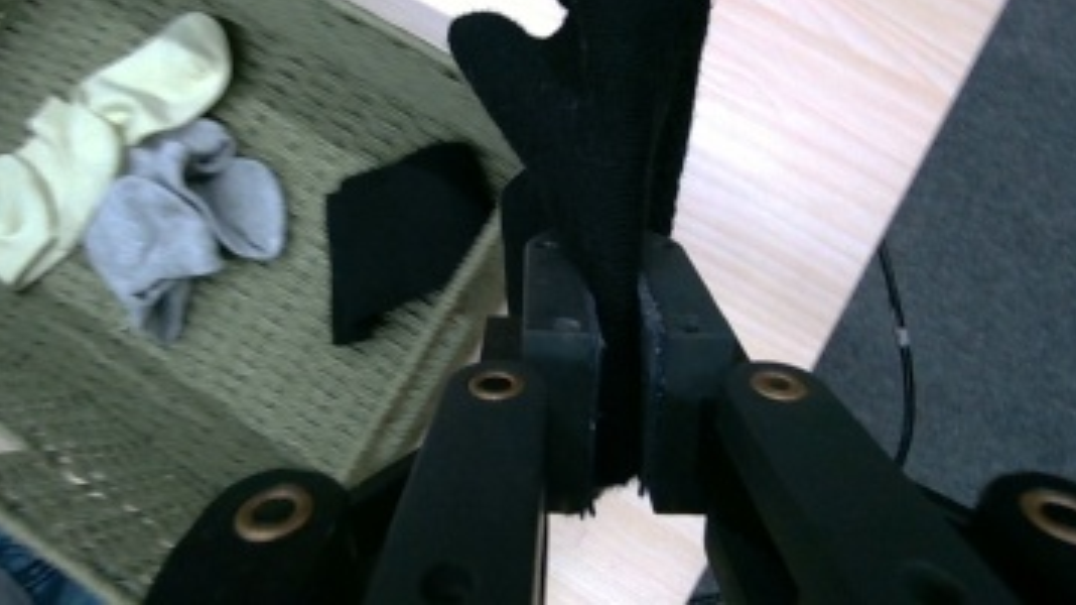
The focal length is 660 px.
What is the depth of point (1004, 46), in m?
1.01
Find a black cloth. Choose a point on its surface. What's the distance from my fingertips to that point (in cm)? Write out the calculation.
Where the fingertips would meet: at (591, 280), depth ~ 11.2 cm
Black cloth: at (409, 210), depth ~ 35.9 cm
Ahead = object depth - fingertip depth = 35.9 - 11.2 = 24.7 cm
Right of the fingertips ~ -8.0 cm
Down from the fingertips ~ -2.4 cm
Total distance = sqrt(ahead**2 + right**2 + down**2) = sqrt(24.7**2 + (-8.0)**2 + (-2.4)**2) = 26.1 cm
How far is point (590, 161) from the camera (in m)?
0.09
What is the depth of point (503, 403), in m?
0.07
